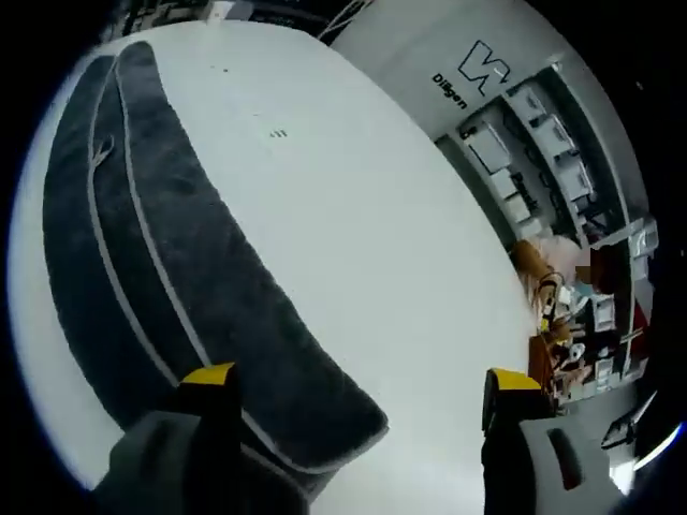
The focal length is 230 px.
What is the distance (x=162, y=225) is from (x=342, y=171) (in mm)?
235

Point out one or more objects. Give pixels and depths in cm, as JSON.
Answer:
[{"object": "towel", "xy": [161, 268], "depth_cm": 11.9}]

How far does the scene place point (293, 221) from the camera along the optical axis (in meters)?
0.216

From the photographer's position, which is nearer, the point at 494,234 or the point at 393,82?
the point at 494,234

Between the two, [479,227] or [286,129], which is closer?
[286,129]

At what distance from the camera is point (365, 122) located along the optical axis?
405 millimetres

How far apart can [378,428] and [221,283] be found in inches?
6.45

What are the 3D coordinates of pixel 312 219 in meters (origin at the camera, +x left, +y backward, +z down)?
(0.046, -0.232, -0.050)

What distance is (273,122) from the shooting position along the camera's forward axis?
248 millimetres

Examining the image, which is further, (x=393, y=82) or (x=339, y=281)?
(x=393, y=82)

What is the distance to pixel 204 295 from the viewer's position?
0.134m

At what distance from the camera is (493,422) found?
6.1 cm

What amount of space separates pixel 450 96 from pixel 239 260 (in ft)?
8.144

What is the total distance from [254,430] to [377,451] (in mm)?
127

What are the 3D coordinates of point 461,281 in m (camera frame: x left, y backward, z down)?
(-0.190, -0.384, 0.027)

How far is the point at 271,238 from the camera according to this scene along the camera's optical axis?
0.638 ft

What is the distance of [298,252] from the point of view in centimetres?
20.8

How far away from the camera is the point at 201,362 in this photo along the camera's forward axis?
0.387 ft
